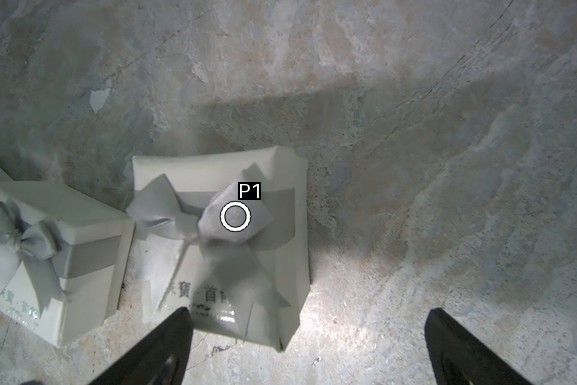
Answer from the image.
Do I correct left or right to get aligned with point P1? Left
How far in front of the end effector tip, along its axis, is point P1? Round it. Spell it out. One centimetre
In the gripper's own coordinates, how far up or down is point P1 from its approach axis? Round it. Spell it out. Up four centimetres
